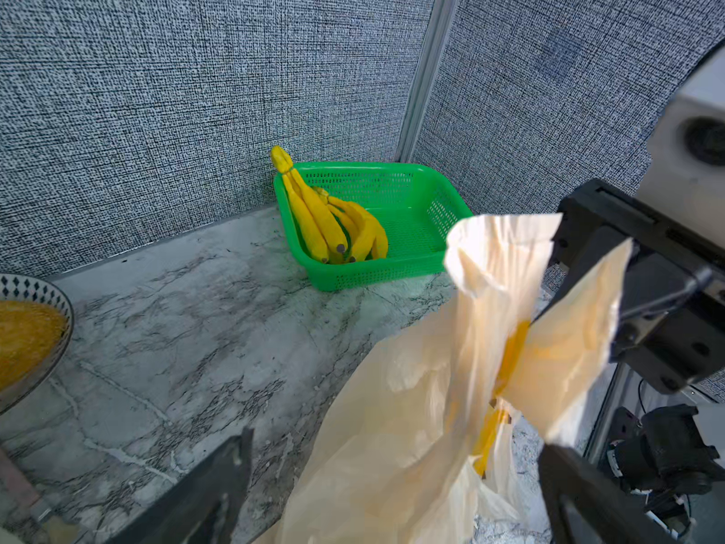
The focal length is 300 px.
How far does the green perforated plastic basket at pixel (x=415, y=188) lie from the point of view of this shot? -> 703 mm.
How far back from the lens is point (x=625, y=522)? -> 55 mm.
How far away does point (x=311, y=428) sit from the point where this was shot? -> 401 mm.
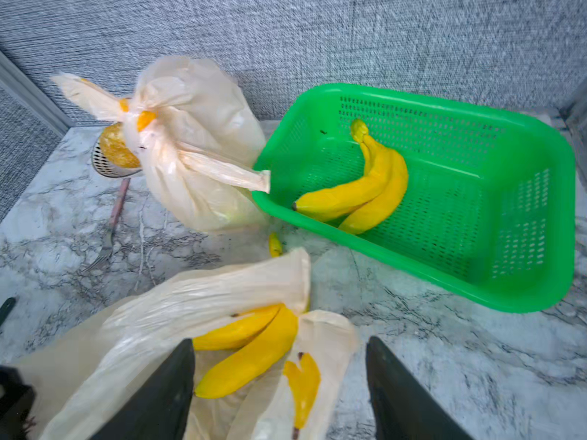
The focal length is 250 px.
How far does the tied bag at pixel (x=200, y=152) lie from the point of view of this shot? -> 285 mm.
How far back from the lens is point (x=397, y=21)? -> 412 mm.
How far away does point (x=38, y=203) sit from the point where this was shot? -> 536 mm.
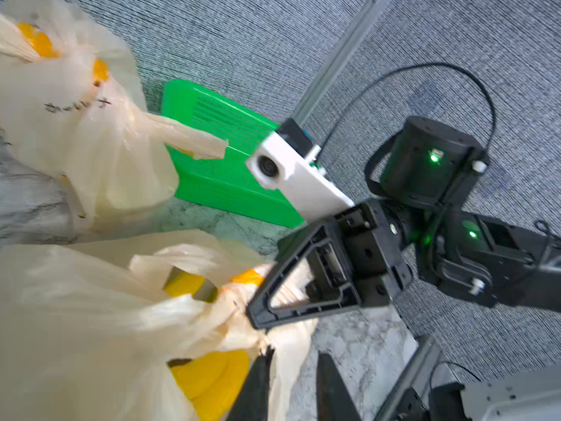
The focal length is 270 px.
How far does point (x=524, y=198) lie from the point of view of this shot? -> 550 mm.
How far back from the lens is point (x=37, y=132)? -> 256 mm.
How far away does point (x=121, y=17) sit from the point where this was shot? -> 482 mm.
